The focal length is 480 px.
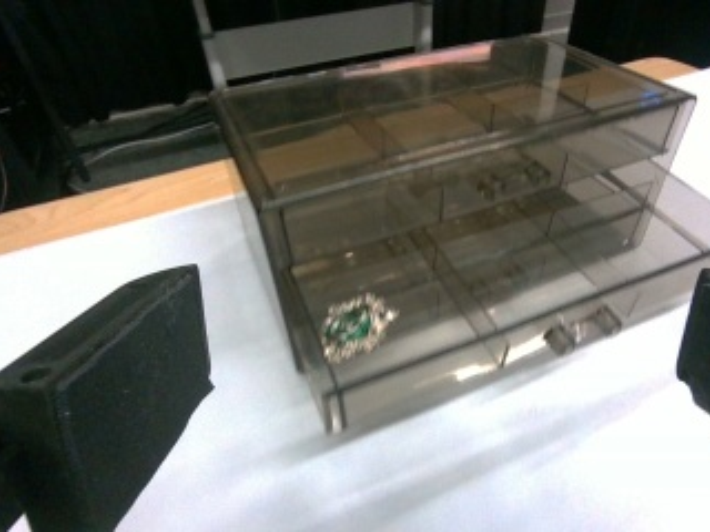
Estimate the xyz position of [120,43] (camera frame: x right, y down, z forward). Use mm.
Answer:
(-863, -829, 1862)

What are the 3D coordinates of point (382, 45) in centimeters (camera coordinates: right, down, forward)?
(10.4, -80.2, 174.3)

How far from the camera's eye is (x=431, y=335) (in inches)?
10.07

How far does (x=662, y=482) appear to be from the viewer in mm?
196

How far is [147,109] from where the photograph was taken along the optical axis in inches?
82.52

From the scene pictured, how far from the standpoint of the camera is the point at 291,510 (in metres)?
0.20

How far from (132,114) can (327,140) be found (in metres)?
2.16

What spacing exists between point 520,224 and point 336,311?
0.369 ft

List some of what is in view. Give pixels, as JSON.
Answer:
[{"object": "smoky clear drawer box", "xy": [449, 131]}]

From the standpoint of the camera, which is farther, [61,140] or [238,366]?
[61,140]

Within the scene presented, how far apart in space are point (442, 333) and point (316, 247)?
93 mm

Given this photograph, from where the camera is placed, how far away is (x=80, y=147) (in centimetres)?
191.5

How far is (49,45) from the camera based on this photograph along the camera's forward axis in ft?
5.91

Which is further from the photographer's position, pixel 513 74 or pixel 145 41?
pixel 145 41

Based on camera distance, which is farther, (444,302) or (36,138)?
(36,138)

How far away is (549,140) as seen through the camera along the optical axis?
22.0 centimetres

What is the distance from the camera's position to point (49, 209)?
42.5 centimetres

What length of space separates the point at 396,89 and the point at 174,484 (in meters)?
0.23
